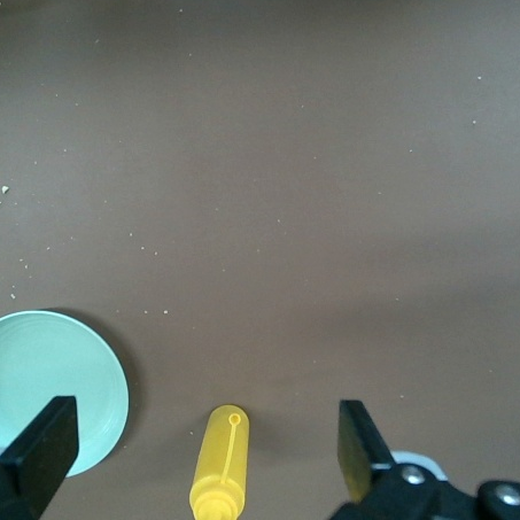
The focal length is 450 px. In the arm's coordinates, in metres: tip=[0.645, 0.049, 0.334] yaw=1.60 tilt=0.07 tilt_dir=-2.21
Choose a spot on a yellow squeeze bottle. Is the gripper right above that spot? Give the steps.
Yellow squeeze bottle: at (219, 482)
Spot straight below the gripper: (246, 278)
Error right in the image ≈ -0.020 m
Error up in the image ≈ -0.157 m
Image right, in the arm's axes = (cos(yaw), sin(yaw)) = (cos(1.60), sin(1.60)) = (-0.029, 1.000)
Image up, in the arm's axes = (-sin(yaw), cos(yaw)) = (-1.000, -0.029)
Move = error right · image right + error up · image up = -0.020 · (-0.029, 1.000) + (-0.157) · (-1.000, -0.029) = (0.158, -0.015) m
Target = tip + move = (0.645, 0.049) + (0.158, -0.015) = (0.803, 0.034) m
Distance to move = √(0.158² + (-0.015)²) = 0.159 m
Lined up (within 0.02 m)? 0.159 ≥ 0.02, so no
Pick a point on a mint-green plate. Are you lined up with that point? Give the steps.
Mint-green plate: at (33, 356)
Spot straight below the gripper: (246, 278)
Error right in the image ≈ -0.246 m
Error up in the image ≈ -0.089 m
Image right, in the arm's axes = (cos(yaw), sin(yaw)) = (cos(1.60), sin(1.60)) = (-0.029, 1.000)
Image up, in the arm's axes = (-sin(yaw), cos(yaw)) = (-1.000, -0.029)
Move = error right · image right + error up · image up = -0.246 · (-0.029, 1.000) + (-0.089) · (-1.000, -0.029) = (0.096, -0.243) m
Target = tip + move = (0.645, 0.049) + (0.096, -0.243) = (0.741, -0.194) m
Distance to move = √(0.096² + (-0.243)²) = 0.261 m
Lined up (within 0.02 m)? 0.261 ≥ 0.02, so no
